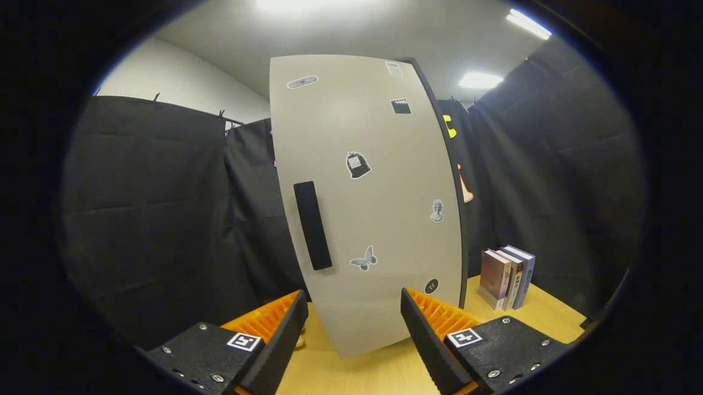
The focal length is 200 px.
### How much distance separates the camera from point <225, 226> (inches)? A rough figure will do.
The camera is 37 inches from point <225, 226>.

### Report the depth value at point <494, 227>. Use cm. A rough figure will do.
Looks like 111 centimeters.

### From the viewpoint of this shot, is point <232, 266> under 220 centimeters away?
yes

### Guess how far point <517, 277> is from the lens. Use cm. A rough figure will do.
Approximately 41 centimeters.

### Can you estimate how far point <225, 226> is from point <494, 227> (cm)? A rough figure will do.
Approximately 168 centimeters.

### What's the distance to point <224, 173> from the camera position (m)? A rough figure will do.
Roughly 1.04 meters.

